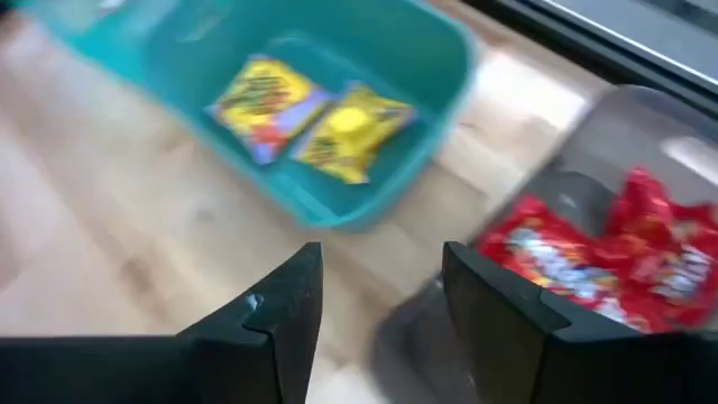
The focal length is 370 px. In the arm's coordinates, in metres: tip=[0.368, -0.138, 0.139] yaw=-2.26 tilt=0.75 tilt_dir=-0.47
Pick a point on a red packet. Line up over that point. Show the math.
Red packet: pixel (534, 245)
Spot straight below the gripper: (417, 305)
Offset right in the image ≈ 0.070 m
Offset up in the image ≈ 0.029 m
Image right, in the arm's axes = (cos(yaw), sin(yaw)) = (cos(-2.26), sin(-2.26)) = (-0.636, -0.772)
Image up, in the arm's axes = (-sin(yaw), cos(yaw)) = (0.772, -0.636)
Move = offset right × image right + offset up × image up = 0.070 × (-0.636, -0.772) + 0.029 × (0.772, -0.636) = (-0.022, -0.072) m
Goal = tip + move = (0.368, -0.138) + (-0.022, -0.072) = (0.346, -0.210) m
Length of the move = √((-0.022)² + (-0.072)²) = 0.075 m
Lined up before the move (within 0.02 m)? 0.075 ≥ 0.02, so no
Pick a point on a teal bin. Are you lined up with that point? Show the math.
Teal bin: pixel (175, 45)
Spot straight below the gripper: (417, 305)
Offset right in the image ≈ -0.157 m
Offset up in the image ≈ 0.175 m
Image right, in the arm's axes = (cos(yaw), sin(yaw)) = (cos(-2.26), sin(-2.26)) = (-0.636, -0.772)
Image up, in the arm's axes = (-sin(yaw), cos(yaw)) = (0.772, -0.636)
Move = offset right × image right + offset up × image up = -0.157 × (-0.636, -0.772) + 0.175 × (0.772, -0.636) = (0.235, 0.010) m
Goal = tip + move = (0.368, -0.138) + (0.235, 0.010) = (0.603, -0.128) m
Length of the move = √(0.235² + 0.010²) = 0.235 m
Lined up (within 0.02 m)? 0.235 ≥ 0.02, so no
